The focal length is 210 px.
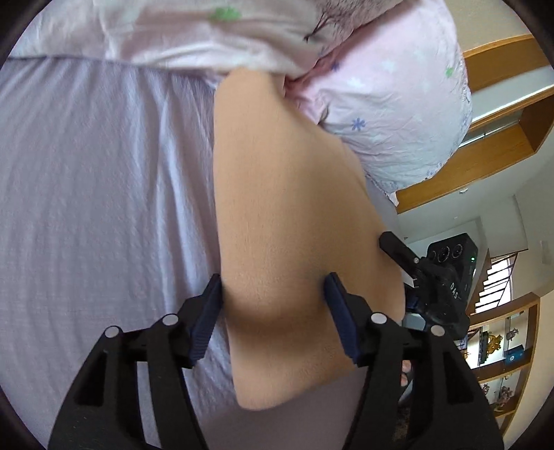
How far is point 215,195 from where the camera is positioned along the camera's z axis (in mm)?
137

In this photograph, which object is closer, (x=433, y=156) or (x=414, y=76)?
(x=414, y=76)

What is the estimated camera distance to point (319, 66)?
239 millimetres

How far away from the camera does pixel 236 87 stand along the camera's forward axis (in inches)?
6.07

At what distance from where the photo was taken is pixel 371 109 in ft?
0.832

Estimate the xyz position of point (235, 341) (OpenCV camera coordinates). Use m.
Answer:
(-0.024, 0.065, 0.111)

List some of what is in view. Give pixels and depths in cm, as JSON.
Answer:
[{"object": "lilac bed sheet", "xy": [103, 193], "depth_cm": 9.0}, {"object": "tan fleece garment", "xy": [287, 225], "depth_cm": 12.5}]

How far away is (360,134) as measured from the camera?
0.997ft

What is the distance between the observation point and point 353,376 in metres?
0.210

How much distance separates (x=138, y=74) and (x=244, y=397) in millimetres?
252

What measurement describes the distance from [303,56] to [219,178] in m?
0.177

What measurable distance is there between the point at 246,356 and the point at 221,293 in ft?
0.131

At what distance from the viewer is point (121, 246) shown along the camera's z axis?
92 mm

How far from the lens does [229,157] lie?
0.139 metres

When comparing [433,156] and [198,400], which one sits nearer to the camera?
[198,400]

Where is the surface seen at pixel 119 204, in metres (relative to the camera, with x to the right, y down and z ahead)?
(-0.088, -0.014, 0.096)

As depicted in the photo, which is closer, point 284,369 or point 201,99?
point 284,369

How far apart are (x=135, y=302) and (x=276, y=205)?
0.322 feet
